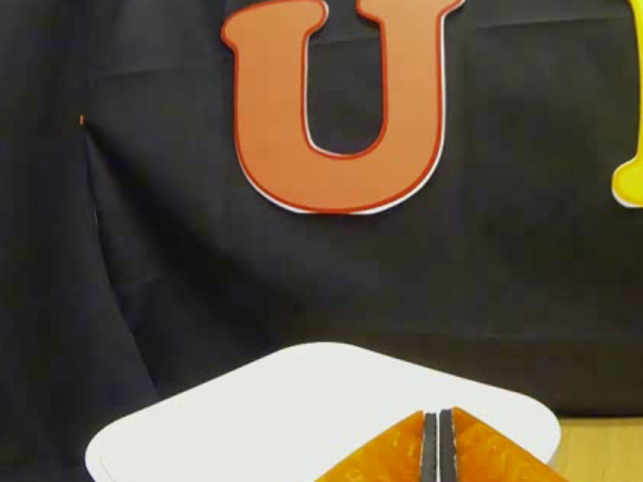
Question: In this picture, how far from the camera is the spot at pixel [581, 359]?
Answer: 0.458 meters

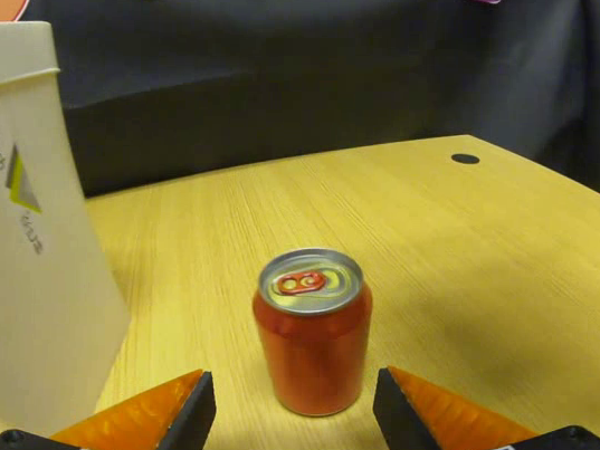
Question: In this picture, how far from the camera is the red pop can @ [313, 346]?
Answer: 0.165 meters

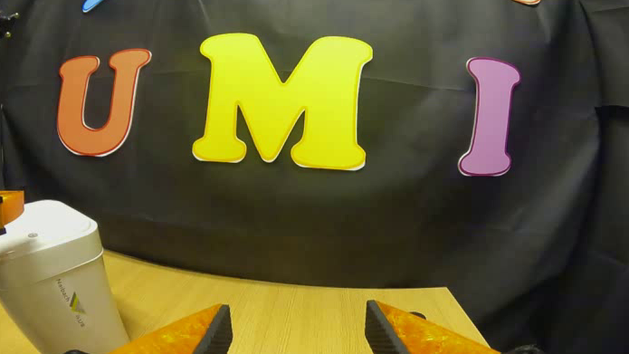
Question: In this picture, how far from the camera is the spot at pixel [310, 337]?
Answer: 0.496 meters

